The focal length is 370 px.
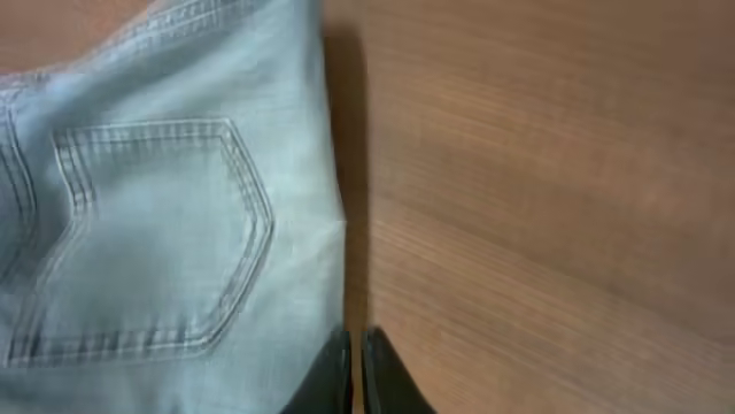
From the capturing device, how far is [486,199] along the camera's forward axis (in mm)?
207

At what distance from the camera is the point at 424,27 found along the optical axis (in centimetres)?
25.4

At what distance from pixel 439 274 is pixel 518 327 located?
4.6 centimetres

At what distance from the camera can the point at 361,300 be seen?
201 mm

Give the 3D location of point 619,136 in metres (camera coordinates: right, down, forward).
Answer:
(0.142, -0.038, 0.205)

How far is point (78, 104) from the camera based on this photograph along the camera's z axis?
0.789ft

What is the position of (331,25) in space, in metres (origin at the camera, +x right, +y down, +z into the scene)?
(-0.024, -0.130, 0.270)

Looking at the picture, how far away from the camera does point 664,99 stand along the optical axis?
0.207 m

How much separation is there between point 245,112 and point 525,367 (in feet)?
0.682

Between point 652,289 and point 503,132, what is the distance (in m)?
0.109

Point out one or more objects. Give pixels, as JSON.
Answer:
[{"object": "pocket", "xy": [151, 243]}]

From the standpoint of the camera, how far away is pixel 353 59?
0.256 m

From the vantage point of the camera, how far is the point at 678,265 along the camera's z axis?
179mm

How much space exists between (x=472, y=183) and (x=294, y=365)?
0.446 ft

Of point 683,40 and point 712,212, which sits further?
point 683,40

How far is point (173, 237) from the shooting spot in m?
0.217

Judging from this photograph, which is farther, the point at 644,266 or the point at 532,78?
the point at 532,78

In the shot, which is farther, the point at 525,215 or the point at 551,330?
the point at 525,215
